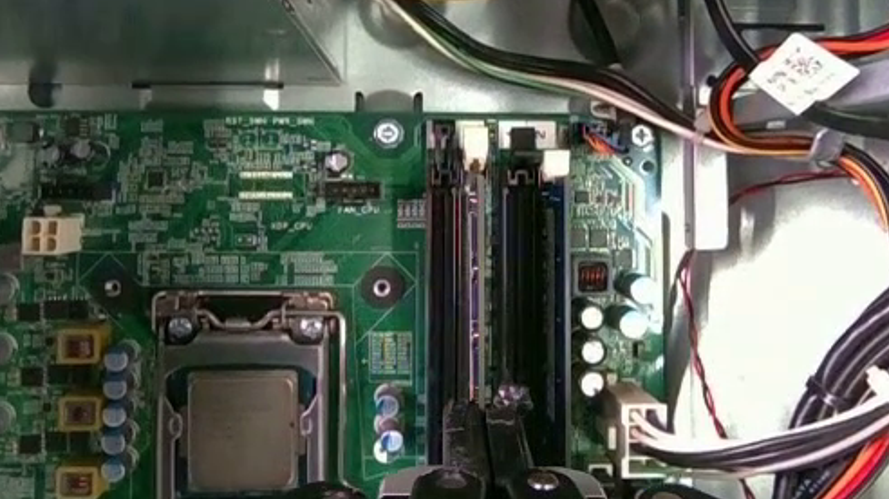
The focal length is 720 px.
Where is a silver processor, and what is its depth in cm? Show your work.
Location: (244, 433)
Edges: (242, 369), (242, 494)
Size in pixels = 494 - 369 = 125 px
Actual size ≈ 3.4 cm
Depth = focal length · actual size / size in pixels = 720 · 3.4 / 125 = 19.6 cm
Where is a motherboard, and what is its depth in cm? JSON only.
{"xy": [317, 252], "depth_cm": 20.3}
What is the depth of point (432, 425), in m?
0.198
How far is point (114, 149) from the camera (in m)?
0.202
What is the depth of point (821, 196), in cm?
22.5
